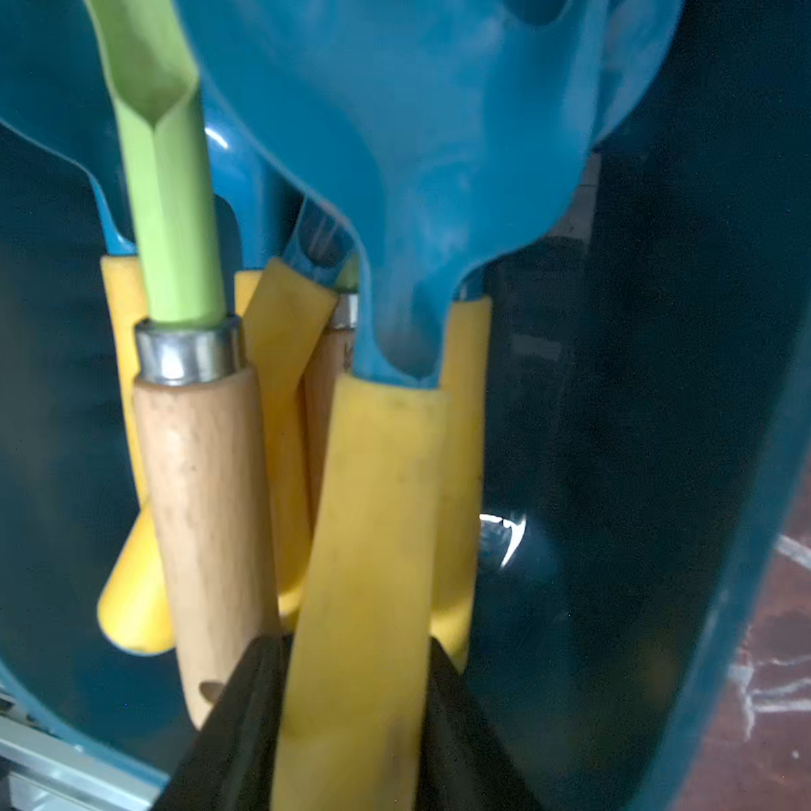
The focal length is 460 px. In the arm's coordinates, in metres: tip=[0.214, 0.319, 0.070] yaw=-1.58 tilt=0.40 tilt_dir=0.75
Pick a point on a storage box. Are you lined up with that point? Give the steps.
Storage box: at (686, 420)
Going straight down, the gripper lands at: (393, 528)
Offset right in the picture ≈ 0.060 m
Offset up in the picture ≈ 0.050 m
Picture right, in the arm's axes = (cos(yaw), sin(yaw)) = (cos(-1.58), sin(-1.58)) = (-0.009, -1.000)
Picture up, in the arm's axes = (-sin(yaw), cos(yaw)) = (1.000, -0.009)
Move = offset right × picture right + offset up × picture up = 0.060 × (-0.009, -1.000) + 0.050 × (1.000, -0.009) = (0.049, -0.060) m
New position = tip + move = (0.214, 0.319) + (0.049, -0.060) = (0.263, 0.259) m
Length of the move = √(0.049² + (-0.060)²) = 0.077 m
Lined up (within 0.02 m)? 0.077 ≥ 0.02, so no
